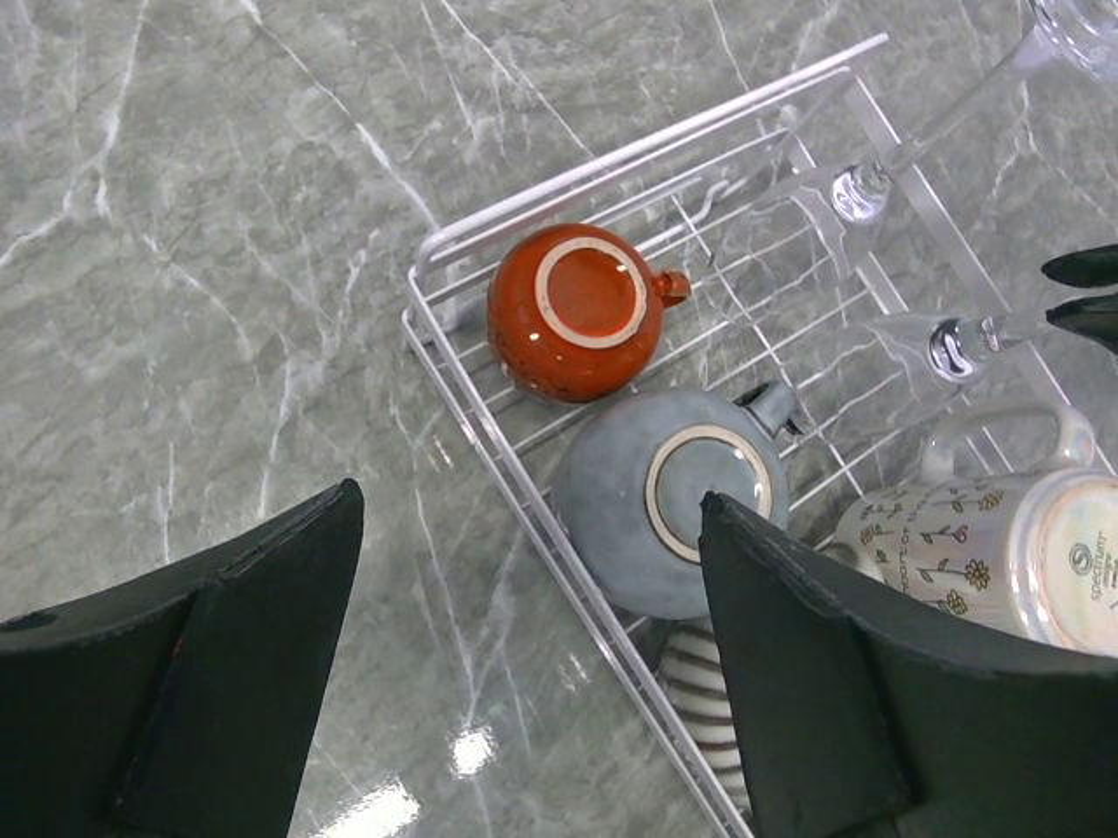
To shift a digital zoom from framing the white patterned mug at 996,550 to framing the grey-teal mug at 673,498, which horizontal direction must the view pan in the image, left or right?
Left.
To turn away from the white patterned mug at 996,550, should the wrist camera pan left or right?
Left.
